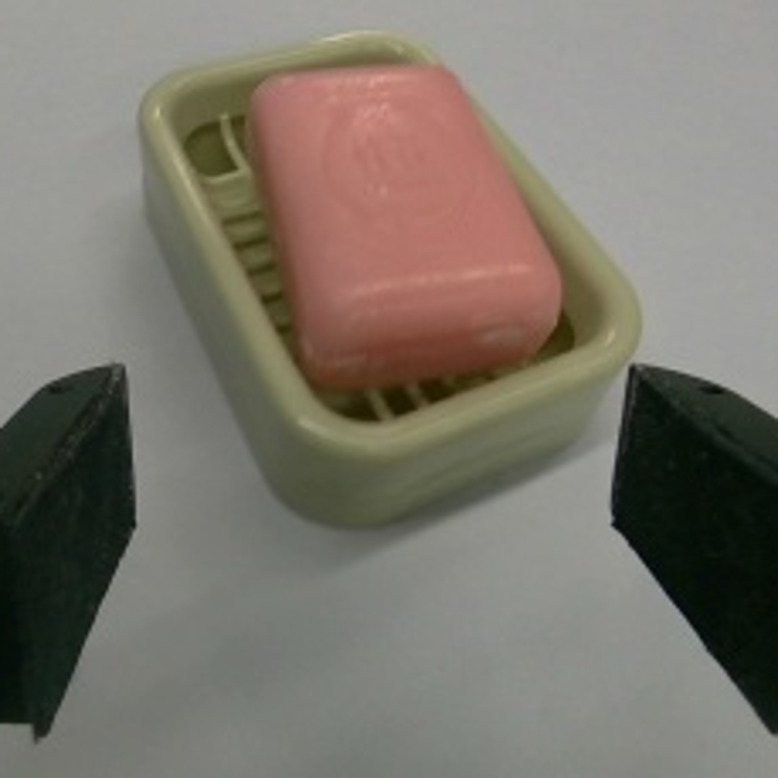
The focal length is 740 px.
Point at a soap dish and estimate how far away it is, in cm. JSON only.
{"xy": [368, 453], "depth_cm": 13.8}
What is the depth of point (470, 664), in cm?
14.8
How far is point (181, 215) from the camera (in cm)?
16.9
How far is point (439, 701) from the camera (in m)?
0.144
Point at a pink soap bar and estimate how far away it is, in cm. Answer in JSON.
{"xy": [419, 266], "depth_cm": 14.6}
